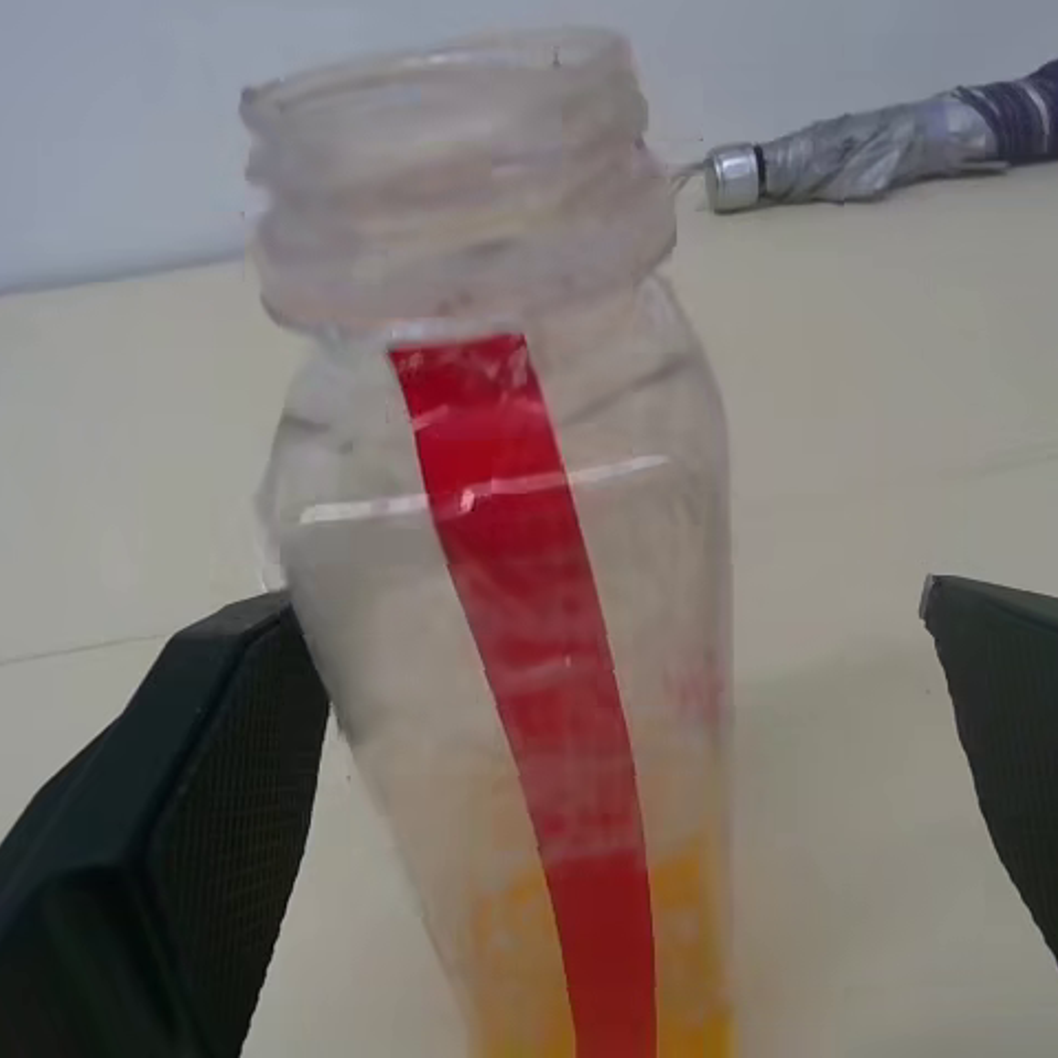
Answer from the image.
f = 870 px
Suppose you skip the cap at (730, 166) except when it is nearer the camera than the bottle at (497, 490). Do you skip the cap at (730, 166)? Yes.
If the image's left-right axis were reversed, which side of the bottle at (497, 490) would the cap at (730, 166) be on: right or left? Left.
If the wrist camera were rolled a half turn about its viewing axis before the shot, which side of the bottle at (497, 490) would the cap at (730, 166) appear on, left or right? Left.
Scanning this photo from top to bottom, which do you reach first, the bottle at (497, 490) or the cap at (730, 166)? The cap.
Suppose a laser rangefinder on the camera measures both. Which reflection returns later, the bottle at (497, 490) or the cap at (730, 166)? The cap.
